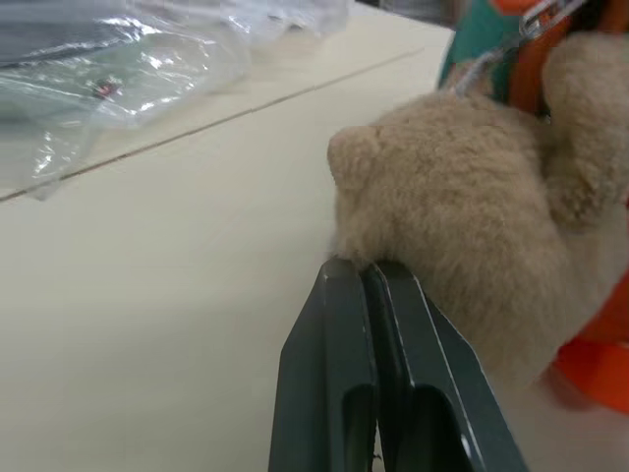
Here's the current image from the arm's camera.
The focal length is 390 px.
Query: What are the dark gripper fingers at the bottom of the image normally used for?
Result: They are normally used for grasping and holding objects.
Query: Looking at this photo, what's the depth of the bear at pixel column 462, row 207 in cm? Answer in JSON.
Result: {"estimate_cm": 8.5}
Query: Judge whether point column 347, row 318 lies more than 15 cm away from the camera. Answer in JSON.
Result: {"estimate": false}
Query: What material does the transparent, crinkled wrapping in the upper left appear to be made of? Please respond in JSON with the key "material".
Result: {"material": "plastic"}
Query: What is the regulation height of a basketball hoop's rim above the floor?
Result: The regulation height of a basketball rim is 10 feet, or approximately 3.05 metres, above the floor.
Query: does point column 405, row 180 sit closer to the lens than point column 169, row 98 does
Answer in JSON.
Result: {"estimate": true}
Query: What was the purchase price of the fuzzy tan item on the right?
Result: The purchase price cannot be determined from the photo.
